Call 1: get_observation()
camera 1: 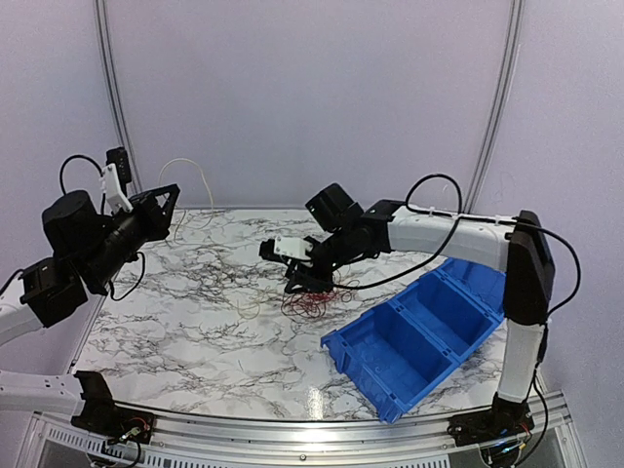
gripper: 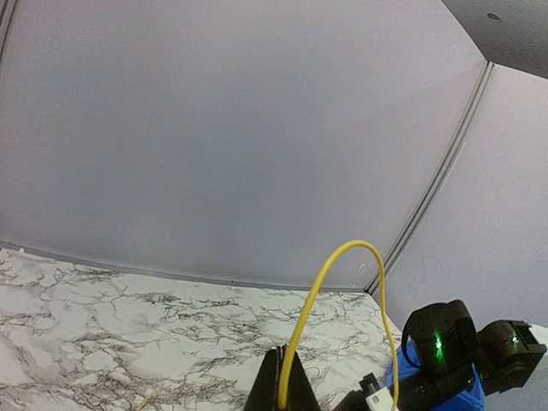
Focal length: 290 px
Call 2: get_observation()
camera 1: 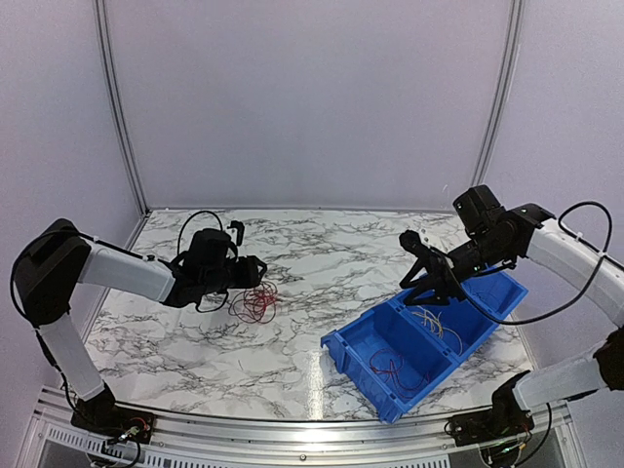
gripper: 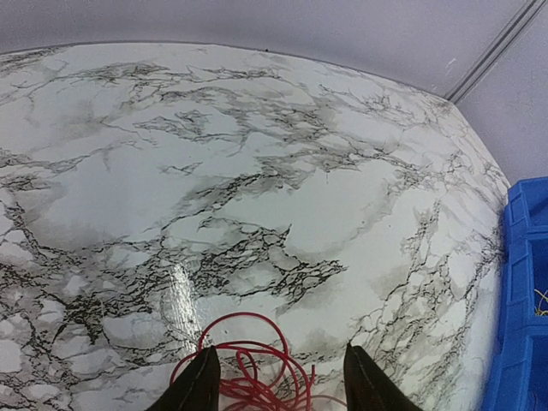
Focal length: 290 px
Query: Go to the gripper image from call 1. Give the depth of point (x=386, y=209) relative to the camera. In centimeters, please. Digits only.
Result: 86.2
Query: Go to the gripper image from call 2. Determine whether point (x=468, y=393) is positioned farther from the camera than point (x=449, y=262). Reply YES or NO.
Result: NO.
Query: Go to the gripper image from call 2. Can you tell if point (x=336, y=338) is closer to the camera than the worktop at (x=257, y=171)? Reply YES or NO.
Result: YES.
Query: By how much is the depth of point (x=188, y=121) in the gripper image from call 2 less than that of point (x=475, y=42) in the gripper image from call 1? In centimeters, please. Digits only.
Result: 177.9
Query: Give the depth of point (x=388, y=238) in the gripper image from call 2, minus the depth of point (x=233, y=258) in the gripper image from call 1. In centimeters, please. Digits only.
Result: -46.0
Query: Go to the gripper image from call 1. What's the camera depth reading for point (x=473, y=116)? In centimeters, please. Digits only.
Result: 79.1
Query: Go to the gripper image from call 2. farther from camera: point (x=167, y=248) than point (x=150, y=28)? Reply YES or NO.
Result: NO.
